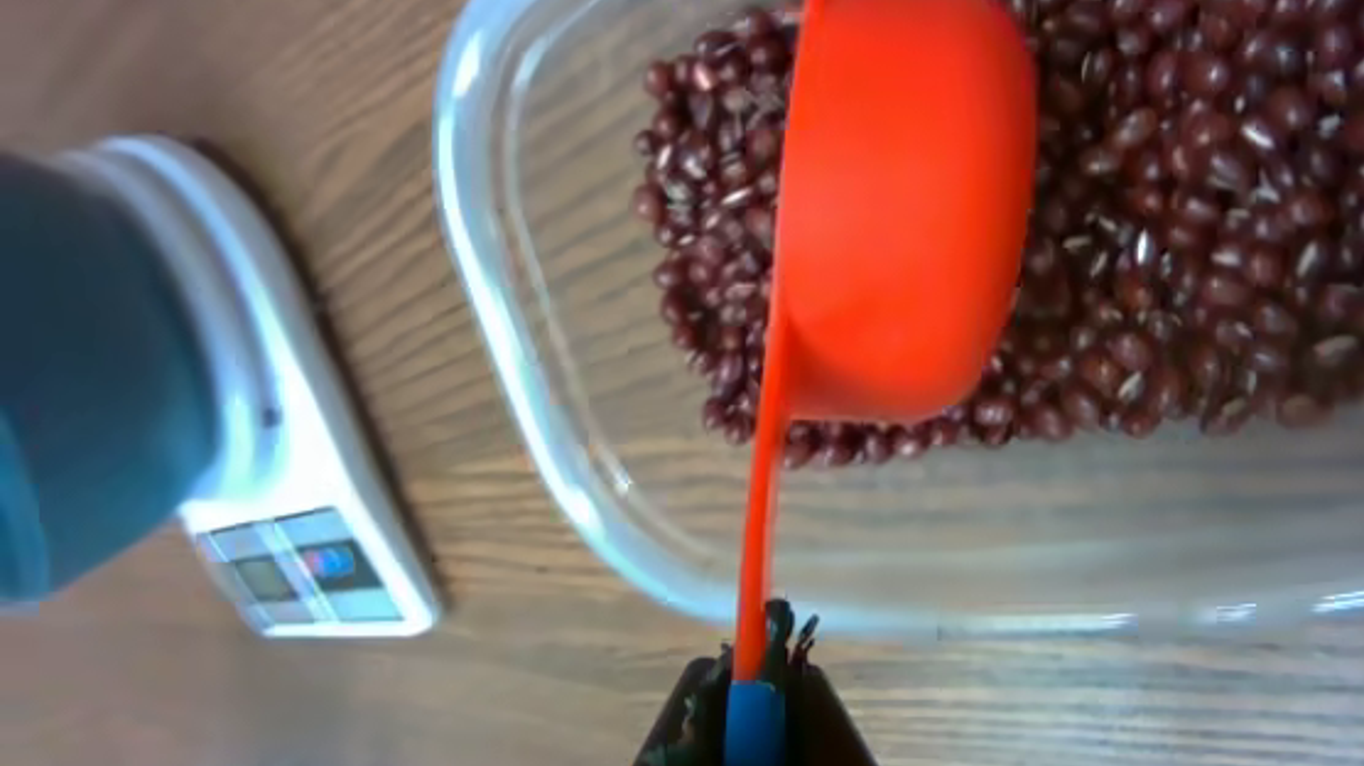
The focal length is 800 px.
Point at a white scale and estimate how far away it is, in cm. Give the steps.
Location: (290, 516)
Edge pixels: (122, 138), (347, 637)
Size in pixels = sqrt((347 - 122)^2 + (637 - 138)^2) = 547 px
Real size: about 21.6 cm
Depth = focal length * real size / size in pixels = 800 * 21.6 / 547 = 31.6 cm
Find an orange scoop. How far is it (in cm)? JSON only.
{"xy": [908, 170], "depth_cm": 9.9}
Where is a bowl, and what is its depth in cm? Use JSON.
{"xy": [1105, 533], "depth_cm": 17.7}
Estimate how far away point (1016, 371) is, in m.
0.142
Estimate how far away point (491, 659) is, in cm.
32.4
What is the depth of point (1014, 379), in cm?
14.2
